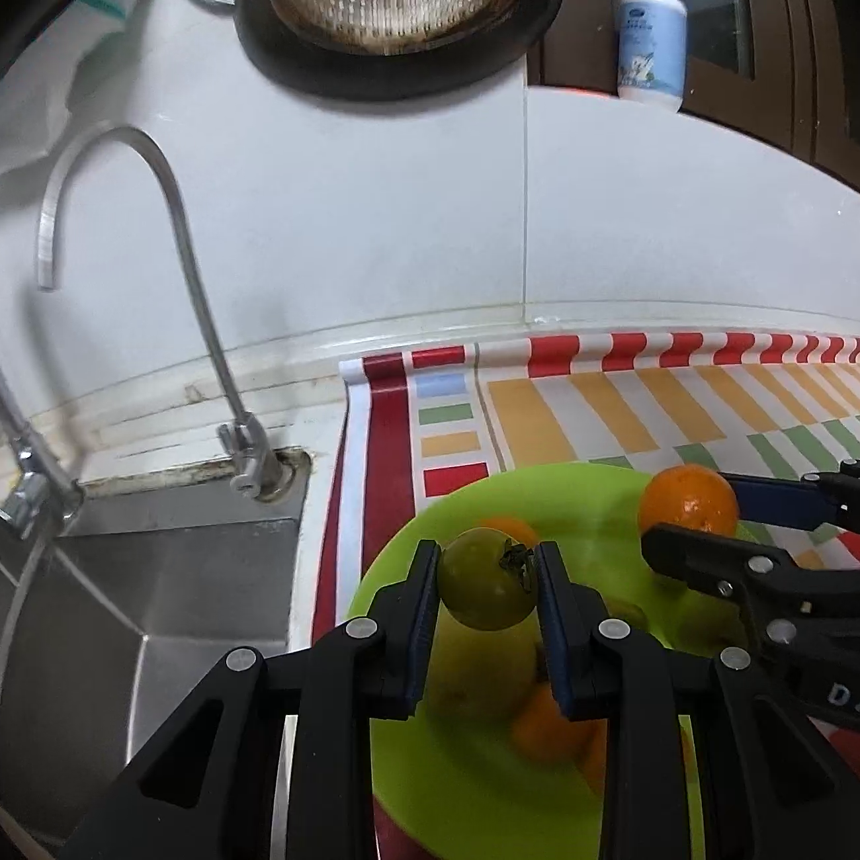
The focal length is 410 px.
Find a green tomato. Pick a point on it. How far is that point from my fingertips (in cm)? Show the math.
Where the fingertips would meet: at (486, 555), depth ≈ 13.1 cm
Green tomato: at (485, 579), depth ≈ 9.8 cm
Ahead = object depth − fingertip depth = 9.8 − 13.1 = -3.3 cm
Right of the fingertips ≈ 0.0 cm
Down from the fingertips ≈ -0.3 cm
Distance = √(ahead² + right² + down²) = √((-3.3)² + 0.0² + (-0.3)²) = 3.3 cm
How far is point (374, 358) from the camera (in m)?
0.307
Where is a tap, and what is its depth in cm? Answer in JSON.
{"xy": [196, 288], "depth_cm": 17.5}
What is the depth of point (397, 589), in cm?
9.5
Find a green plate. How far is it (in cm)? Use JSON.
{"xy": [452, 787], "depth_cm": 11.3}
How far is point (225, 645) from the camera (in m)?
0.183
